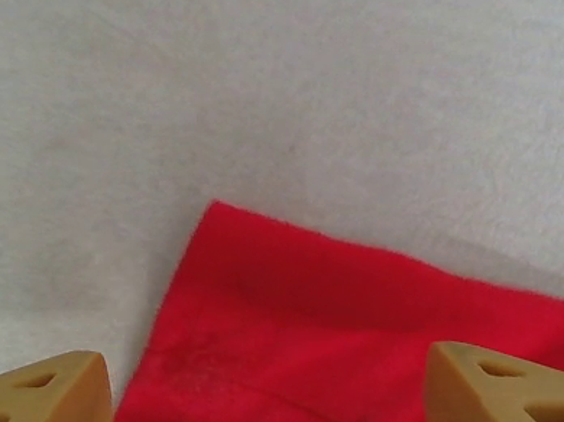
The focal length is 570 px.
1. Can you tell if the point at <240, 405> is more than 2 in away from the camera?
yes
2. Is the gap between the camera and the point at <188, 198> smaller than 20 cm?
yes
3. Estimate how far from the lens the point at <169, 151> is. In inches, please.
4.2
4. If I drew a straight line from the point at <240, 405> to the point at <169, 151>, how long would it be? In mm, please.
51
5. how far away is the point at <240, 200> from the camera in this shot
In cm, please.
11.0
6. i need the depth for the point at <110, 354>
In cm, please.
11.1
